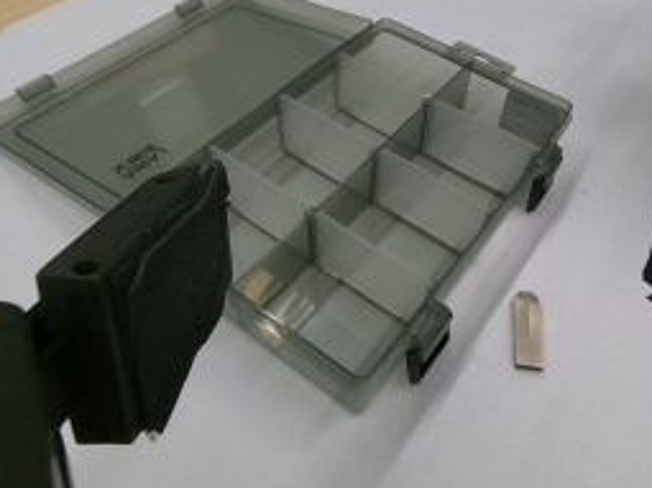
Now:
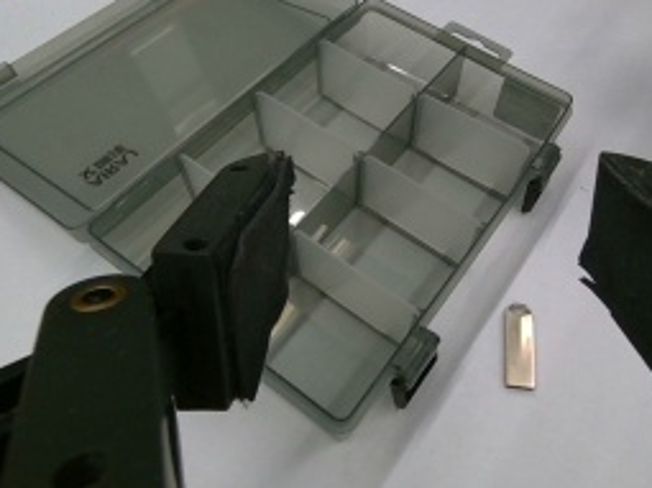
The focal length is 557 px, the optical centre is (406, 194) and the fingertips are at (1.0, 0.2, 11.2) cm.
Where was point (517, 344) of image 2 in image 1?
[526, 329]
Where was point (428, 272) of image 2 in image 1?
[438, 261]
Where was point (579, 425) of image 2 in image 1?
[589, 405]
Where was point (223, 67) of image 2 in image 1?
[246, 80]
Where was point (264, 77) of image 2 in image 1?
[285, 86]
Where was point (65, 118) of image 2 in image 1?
[99, 122]
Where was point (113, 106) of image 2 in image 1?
[144, 112]
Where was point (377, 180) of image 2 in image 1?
[391, 174]
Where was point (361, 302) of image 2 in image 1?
[375, 288]
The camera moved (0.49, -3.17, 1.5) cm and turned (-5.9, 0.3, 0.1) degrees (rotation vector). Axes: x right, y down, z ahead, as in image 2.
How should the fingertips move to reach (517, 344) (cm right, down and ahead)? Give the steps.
Match in image 1: (526, 329)
Lens distortion: small
Without the rotation = (526, 329) rotated by (5.9, -0.3, -0.1) degrees = (521, 269)
Shift in y = 269 − 344 = -75 px
Pixels from centre = 269 − 194 = 75 px
Depth = (focal length × move down − pixels from centre × move ahead) ÷ shift = (557 × (-3.17) − 75 × 1.5) ÷ (-75) = (-1765.69 − 112.5) ÷ (-75) = -1878.19 ÷ (-75) = 25.0 cm
Right of the camera = (x − centre x) × depth ÷ focal length = (517 − 406) × 25.0 ÷ 557 = 5.0 cm
Down from the camera = (y − centre y) × depth ÷ focal length = (344 − 194) × 25.0 ÷ 557 = 6.7 cm
From the fingertips = (right, down, depth) − fingertips = (5.0, 6.7, 25.0) − (1.0, 0.2, 11.2) = (4.0, 6.5, 13.8) cm
Would closing now pinch that exact spot? no
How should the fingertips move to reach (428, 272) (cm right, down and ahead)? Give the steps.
Match in image 1: (438, 261)
Lens distortion: small
Without the rotation = (438, 261) rotated by (5.9, -0.3, -0.1) degrees = (435, 203)
Shift in y = 203 − 272 = -69 px
Pixels from centre = 203 − 194 = 9 px
Depth = (focal length × move down − pixels from centre × move ahead) ÷ shift = (557 × (-3.17) − 9 × 1.5) ÷ (-69) = (-1765.69 − 13.5) ÷ (-69) = -1779.19 ÷ (-69) = 25.8 cm
Right of the camera = (x − centre x) × depth ÷ focal length = (428 − 406) × 25.8 ÷ 557 = 1.0 cm
Down from the camera = (y − centre y) × depth ÷ focal length = (272 − 194) × 25.8 ÷ 557 = 3.6 cm
From the fingertips = (right, down, depth) − fingertips = (1.0, 3.6, 25.8) − (1.0, 0.2, 11.2) = (0.0, 3.4, 14.6) cm
Would closing now pinch that exact spot? no
